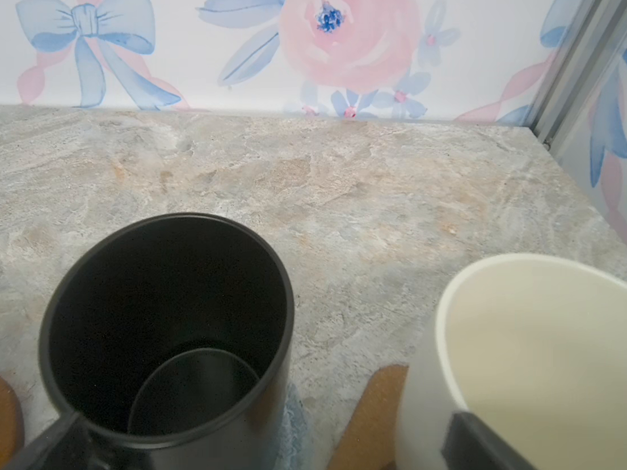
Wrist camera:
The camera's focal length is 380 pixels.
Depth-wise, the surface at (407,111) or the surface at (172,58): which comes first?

the surface at (172,58)

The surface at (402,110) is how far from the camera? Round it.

approximately 18 inches

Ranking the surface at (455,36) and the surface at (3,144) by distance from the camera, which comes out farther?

the surface at (455,36)

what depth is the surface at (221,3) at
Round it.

approximately 14 inches

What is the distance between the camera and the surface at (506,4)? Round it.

approximately 15 inches

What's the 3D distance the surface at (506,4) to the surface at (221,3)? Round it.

approximately 11 inches

